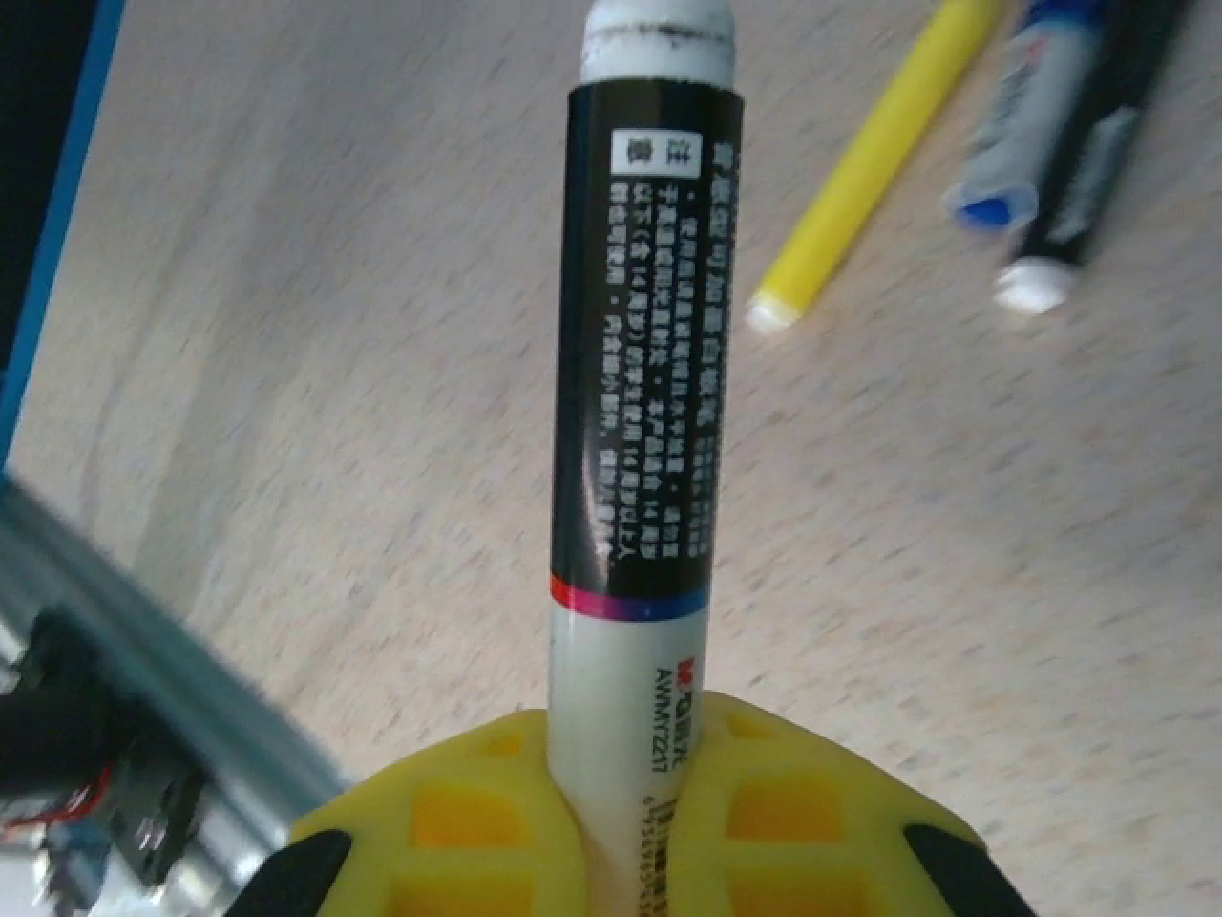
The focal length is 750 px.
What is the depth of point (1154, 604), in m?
0.170
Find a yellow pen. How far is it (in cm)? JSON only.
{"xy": [770, 314], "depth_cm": 22.1}
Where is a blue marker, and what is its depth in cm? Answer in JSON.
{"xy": [1054, 46], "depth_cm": 17.7}
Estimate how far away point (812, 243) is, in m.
0.213
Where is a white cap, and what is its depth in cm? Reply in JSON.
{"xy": [1037, 285], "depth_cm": 17.9}
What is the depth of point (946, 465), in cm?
19.8
